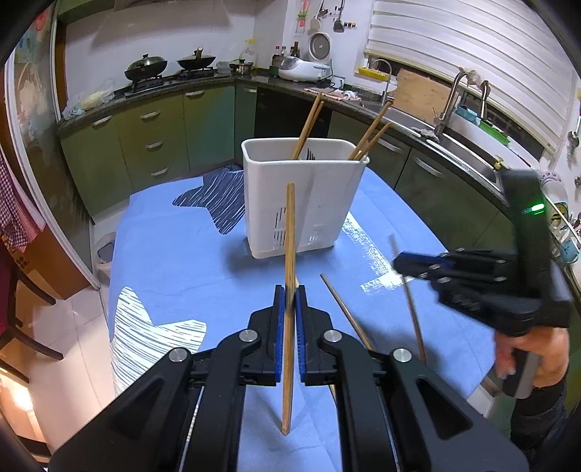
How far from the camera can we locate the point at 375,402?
4.6 cm

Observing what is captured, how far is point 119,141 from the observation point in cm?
101.7

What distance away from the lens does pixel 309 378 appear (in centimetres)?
6.4

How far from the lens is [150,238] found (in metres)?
0.324

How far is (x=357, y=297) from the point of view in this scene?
0.974 ft

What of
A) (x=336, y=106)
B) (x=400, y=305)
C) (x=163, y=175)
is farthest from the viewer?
(x=163, y=175)

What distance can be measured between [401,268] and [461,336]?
22.2 centimetres

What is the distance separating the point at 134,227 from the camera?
1.106 feet

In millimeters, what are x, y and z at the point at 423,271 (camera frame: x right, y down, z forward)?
(118, 30, 169)

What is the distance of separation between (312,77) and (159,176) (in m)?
1.288

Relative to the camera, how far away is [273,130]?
1258 mm

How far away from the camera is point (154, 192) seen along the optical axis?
1.333ft

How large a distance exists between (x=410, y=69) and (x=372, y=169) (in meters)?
0.868

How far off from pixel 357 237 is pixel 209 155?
1583 mm

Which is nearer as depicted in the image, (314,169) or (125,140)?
(314,169)

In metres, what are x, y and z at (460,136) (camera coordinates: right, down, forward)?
(0.956, -0.563, 0.875)

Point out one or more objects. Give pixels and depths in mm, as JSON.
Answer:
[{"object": "white holder", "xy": [303, 203], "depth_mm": 263}, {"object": "chopstick", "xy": [289, 254], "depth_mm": 138}]

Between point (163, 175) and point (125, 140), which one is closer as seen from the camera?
point (125, 140)
